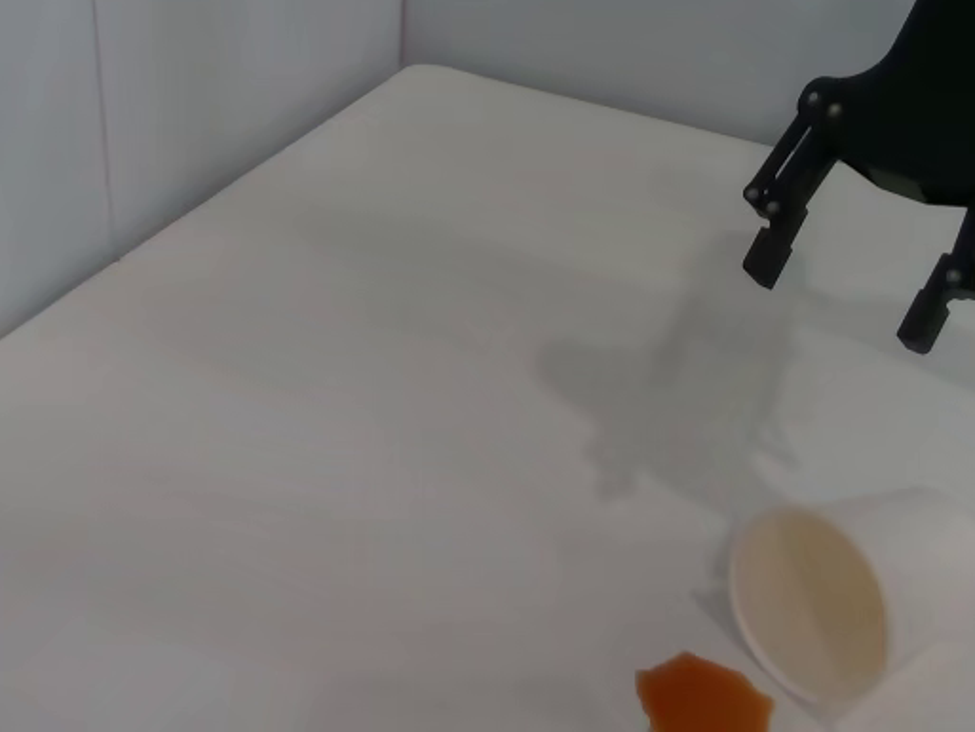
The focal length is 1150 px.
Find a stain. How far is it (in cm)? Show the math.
Location: (702, 700)
Opposite edges: (637, 692), (759, 692)
Apparent size = 759 - 637 = 122 px
Physical size ≈ 4.5 cm
Distance = focal length · physical size / apparent size = 1150 · 4.5 / 122 = 42.4 cm
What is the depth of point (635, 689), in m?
0.420
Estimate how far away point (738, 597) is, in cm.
46.6
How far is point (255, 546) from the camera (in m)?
0.453
